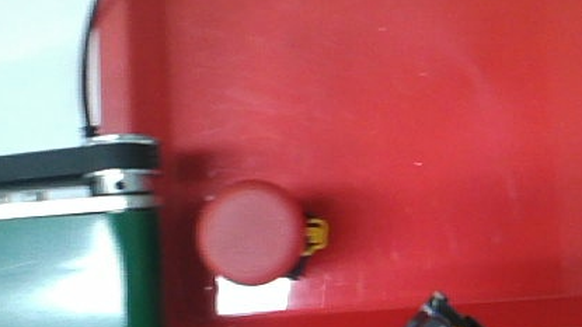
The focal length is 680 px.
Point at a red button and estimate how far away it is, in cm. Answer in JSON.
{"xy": [250, 229], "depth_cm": 24.6}
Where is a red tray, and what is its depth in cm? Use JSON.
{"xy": [543, 122], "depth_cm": 32.7}
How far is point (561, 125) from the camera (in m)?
0.33
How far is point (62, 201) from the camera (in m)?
0.25
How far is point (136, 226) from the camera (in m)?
0.26
